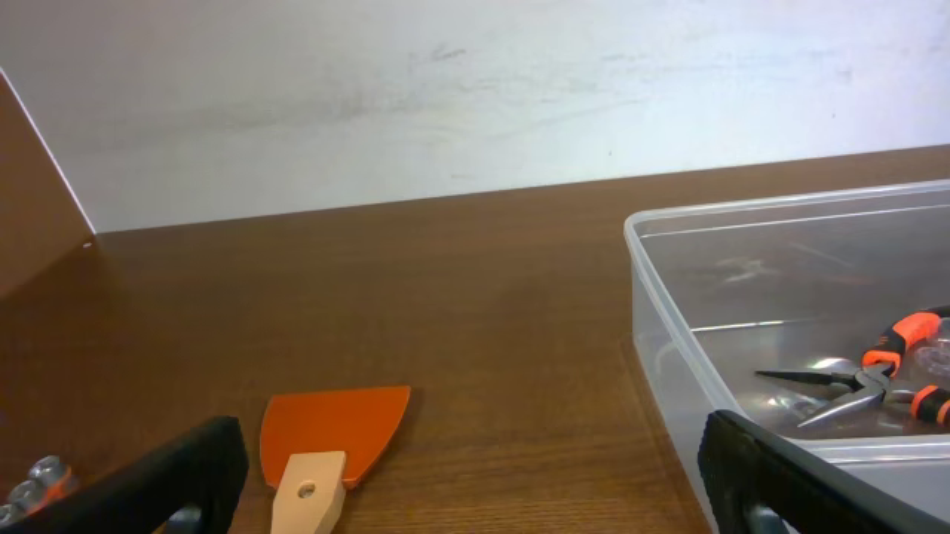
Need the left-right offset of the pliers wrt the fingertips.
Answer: 9.1 inches right
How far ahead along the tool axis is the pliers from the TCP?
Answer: 5.8 inches
